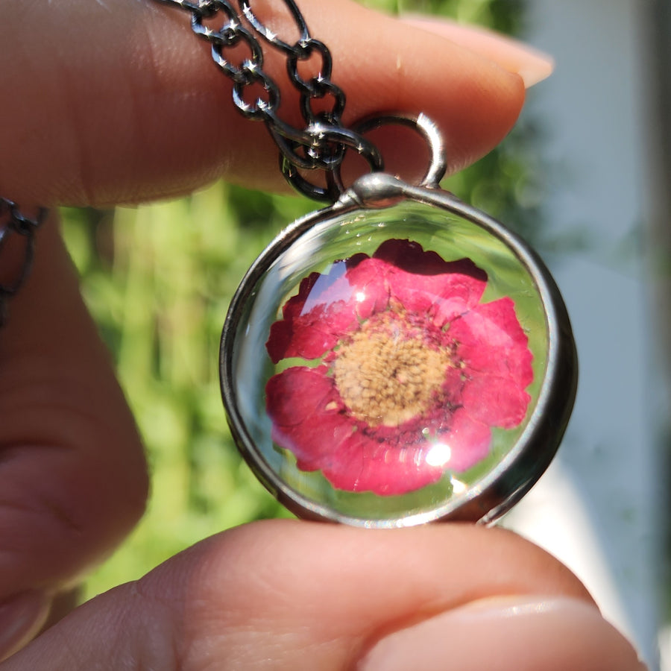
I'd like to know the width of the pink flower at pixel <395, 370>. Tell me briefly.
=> roughly 1.9 centimetres
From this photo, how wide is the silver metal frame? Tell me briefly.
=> 2.5 centimetres, roughly.
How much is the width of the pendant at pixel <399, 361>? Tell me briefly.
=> Somewhere near 2.6 centimetres.
